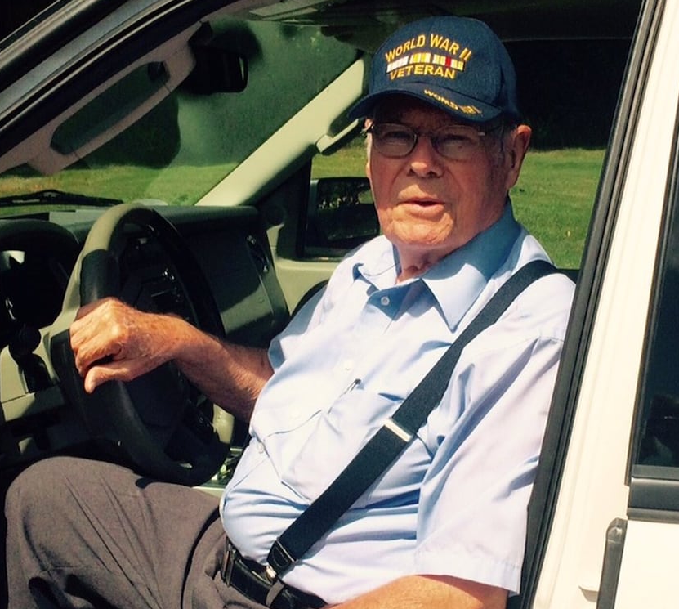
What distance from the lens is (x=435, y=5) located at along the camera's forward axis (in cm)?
278

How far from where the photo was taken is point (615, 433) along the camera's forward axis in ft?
4.65

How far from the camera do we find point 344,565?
6.22 ft

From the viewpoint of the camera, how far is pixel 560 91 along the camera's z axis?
11.3ft

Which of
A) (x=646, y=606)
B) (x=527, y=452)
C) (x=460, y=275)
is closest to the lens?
(x=646, y=606)

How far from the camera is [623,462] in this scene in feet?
4.62

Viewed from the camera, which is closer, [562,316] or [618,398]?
[618,398]

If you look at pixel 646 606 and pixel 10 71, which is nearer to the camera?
pixel 646 606

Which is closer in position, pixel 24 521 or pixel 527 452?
pixel 527 452

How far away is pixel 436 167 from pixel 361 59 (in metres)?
1.23

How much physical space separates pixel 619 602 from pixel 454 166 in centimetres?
95

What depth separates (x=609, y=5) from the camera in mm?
2644

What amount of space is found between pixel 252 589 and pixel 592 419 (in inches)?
31.0

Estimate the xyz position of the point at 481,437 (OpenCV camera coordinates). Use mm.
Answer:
(186, 174, 1710)

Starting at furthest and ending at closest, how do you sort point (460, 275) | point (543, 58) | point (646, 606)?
1. point (543, 58)
2. point (460, 275)
3. point (646, 606)

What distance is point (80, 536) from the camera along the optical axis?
2.27m

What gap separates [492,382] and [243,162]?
2.04m

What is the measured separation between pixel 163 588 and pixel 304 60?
1476mm

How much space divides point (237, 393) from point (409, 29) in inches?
31.3

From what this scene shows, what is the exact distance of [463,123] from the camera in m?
2.08

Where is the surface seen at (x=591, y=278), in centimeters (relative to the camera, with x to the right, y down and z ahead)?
(29, -3, 151)

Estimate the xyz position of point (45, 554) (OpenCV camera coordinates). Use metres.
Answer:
(-0.51, 0.43, 2.29)

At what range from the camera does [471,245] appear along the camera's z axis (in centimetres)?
208
